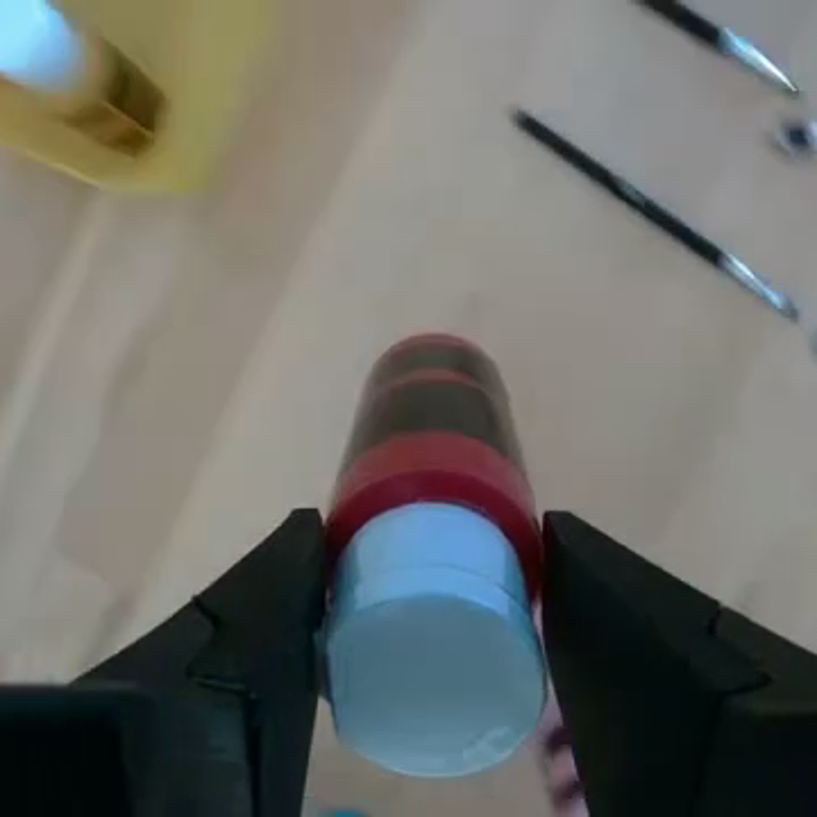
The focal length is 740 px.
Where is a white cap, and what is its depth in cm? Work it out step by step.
Position in the image: (436, 668)
Opposite edges: (328, 649), (534, 632)
Apparent span = sqrt((534 - 328)**2 + (649 - 632)**2) = 207 px
True span ~ 2.3 cm
Depth = focal length * true span / apparent span = 740 * 2.3 / 207 = 8.2 cm
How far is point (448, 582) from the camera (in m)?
0.082
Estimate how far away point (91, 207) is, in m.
0.318
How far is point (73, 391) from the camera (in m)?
0.329
